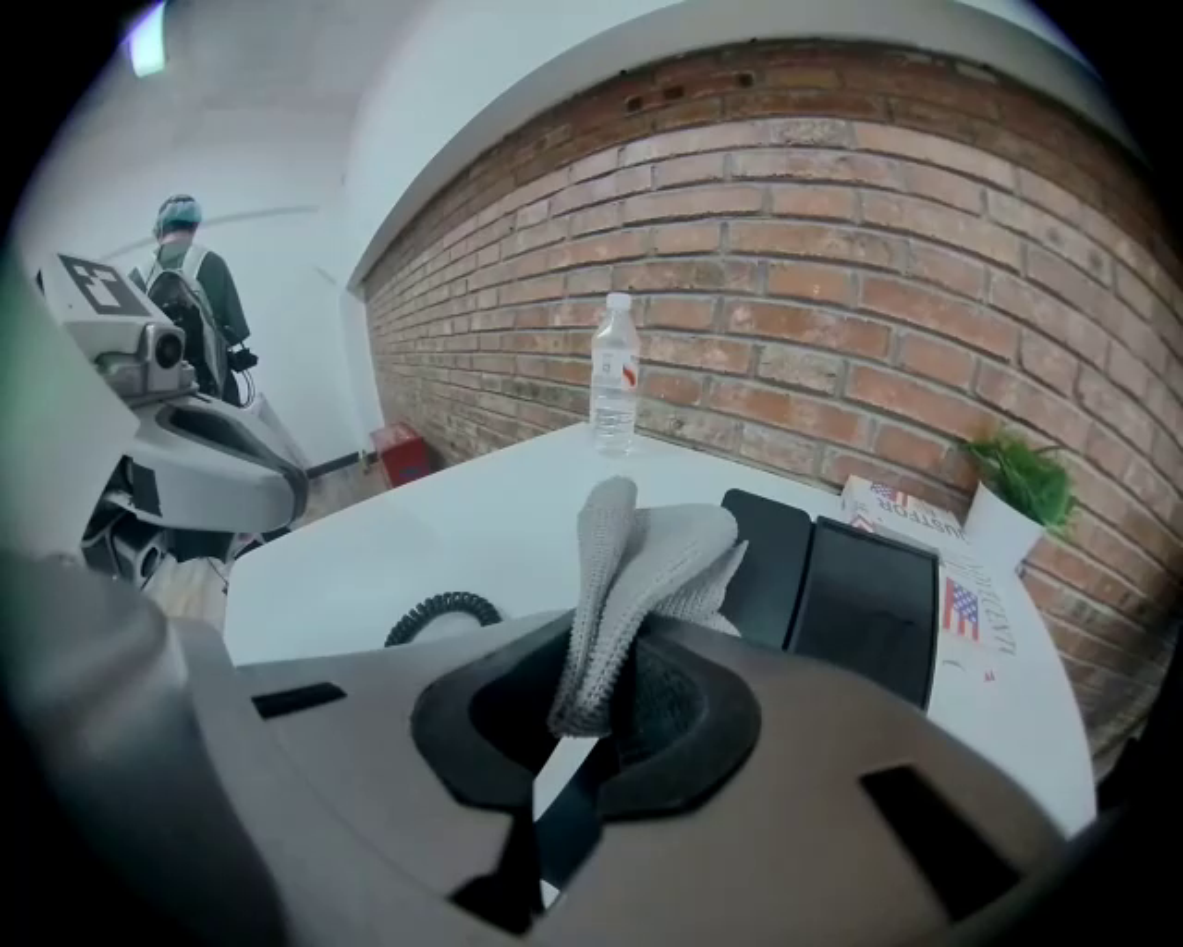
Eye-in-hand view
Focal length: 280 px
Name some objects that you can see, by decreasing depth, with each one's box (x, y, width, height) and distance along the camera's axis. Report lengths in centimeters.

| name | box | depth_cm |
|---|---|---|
| red box | [372, 422, 61, 66] | 109.6 |
| clear plastic bottle | [590, 292, 51, 163] | 34.3 |
| black coiled cord | [384, 592, 117, 55] | 16.7 |

